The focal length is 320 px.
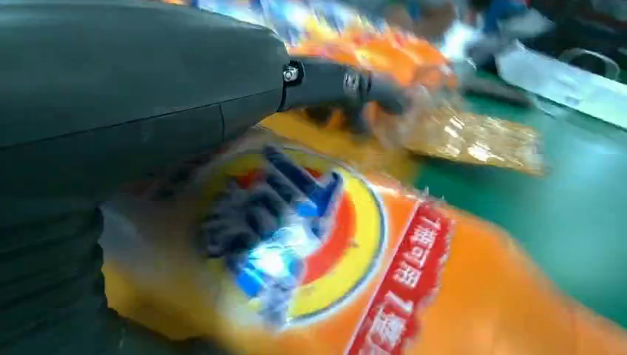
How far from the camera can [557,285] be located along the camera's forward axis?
6.27 inches

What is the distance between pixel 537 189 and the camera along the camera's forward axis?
0.691 ft

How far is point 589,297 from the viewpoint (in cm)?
15.6

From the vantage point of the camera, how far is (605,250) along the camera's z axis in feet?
0.588

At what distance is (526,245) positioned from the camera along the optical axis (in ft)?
0.575

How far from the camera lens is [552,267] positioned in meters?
0.167
